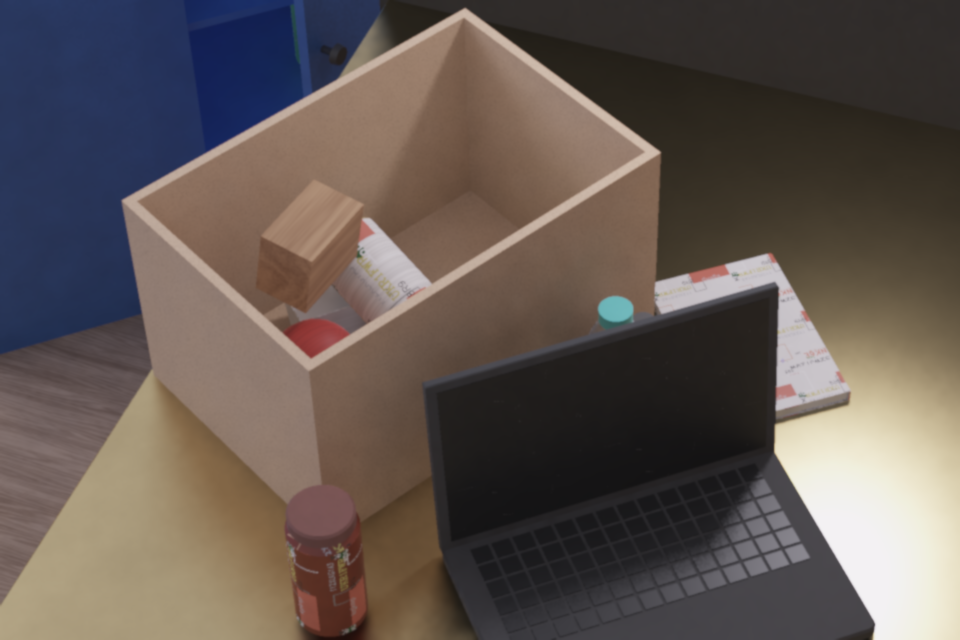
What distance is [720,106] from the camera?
243.6 centimetres

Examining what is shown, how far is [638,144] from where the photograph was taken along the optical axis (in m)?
2.076

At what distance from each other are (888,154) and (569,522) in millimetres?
569

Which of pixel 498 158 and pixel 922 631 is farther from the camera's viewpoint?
pixel 498 158

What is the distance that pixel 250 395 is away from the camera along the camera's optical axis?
203.4 centimetres

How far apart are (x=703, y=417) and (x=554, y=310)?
161 millimetres

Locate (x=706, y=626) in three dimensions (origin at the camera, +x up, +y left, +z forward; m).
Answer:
(-0.251, -0.186, 1.981)

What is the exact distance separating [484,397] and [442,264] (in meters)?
0.362

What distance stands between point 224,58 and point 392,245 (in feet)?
4.567

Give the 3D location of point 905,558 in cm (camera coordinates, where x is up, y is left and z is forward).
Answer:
(-20.1, -35.9, 203.9)

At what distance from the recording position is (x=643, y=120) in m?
2.424

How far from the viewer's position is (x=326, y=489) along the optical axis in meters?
1.933

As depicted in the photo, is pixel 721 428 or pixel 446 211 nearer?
pixel 721 428

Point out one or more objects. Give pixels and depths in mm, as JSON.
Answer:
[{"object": "laptop", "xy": [634, 488], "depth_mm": 2076}]

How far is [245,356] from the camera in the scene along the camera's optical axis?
6.554 feet

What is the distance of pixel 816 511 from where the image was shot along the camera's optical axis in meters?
2.076

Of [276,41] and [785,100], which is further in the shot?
[276,41]

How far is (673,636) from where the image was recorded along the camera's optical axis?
1975mm
